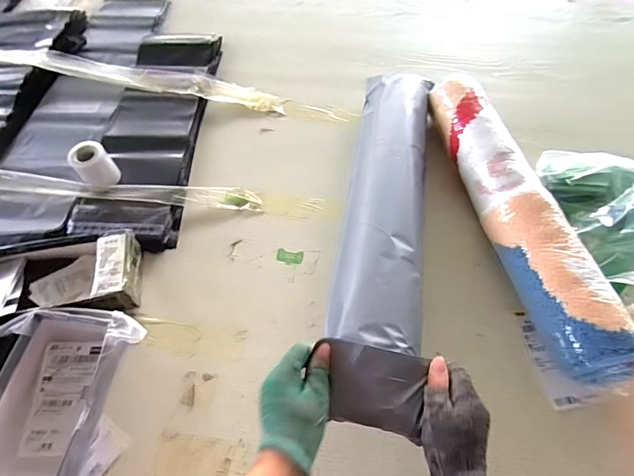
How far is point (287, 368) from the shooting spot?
39.9 centimetres

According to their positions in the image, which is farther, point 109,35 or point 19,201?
point 109,35

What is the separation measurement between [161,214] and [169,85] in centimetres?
29.0

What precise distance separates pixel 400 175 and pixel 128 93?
533 mm

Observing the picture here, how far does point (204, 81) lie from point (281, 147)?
0.681ft

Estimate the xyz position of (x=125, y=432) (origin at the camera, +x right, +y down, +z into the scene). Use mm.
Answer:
(-230, 234, 480)

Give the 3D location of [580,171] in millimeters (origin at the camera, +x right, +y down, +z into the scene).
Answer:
(409, -103, 635)

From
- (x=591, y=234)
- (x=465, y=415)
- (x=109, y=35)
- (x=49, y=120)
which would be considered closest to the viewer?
(x=465, y=415)

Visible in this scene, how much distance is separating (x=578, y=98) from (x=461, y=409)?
2.237ft

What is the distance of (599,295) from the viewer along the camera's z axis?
482 millimetres

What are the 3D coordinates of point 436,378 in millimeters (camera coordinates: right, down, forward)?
(122, 143, 415)

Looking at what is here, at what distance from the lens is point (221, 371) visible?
0.524 metres

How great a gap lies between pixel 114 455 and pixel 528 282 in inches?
21.81

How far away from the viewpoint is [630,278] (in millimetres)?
565

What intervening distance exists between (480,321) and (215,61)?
682mm

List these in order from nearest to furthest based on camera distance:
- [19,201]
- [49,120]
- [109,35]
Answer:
[19,201] → [49,120] → [109,35]

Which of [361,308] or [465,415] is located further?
[361,308]

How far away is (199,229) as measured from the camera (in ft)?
2.069

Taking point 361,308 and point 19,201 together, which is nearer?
point 361,308

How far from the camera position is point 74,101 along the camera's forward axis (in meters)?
0.748

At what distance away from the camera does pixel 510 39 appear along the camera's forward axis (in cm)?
84.0

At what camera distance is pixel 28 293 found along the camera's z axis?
0.536m

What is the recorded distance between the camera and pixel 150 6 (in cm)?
88.7
